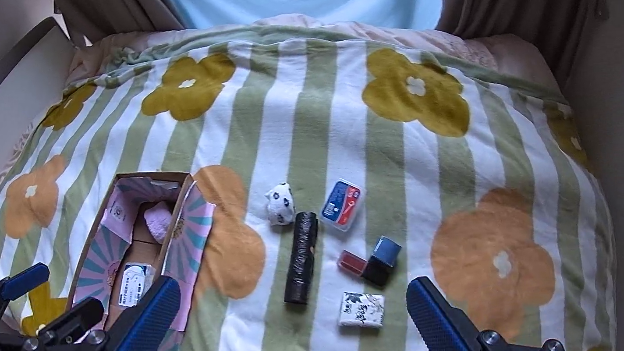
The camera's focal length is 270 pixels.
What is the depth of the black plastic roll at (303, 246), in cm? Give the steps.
True size ≈ 14.8 cm
Edges: (295, 304), (308, 211)
Size in pixels = sqrt((308 - 295)^2 + (304 - 211)^2) = 94 px
Depth = focal length * true size / size in pixels = 270 * 14.8 / 94 = 42.5 cm
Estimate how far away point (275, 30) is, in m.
0.630
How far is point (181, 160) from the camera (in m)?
0.523
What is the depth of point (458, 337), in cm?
6.8
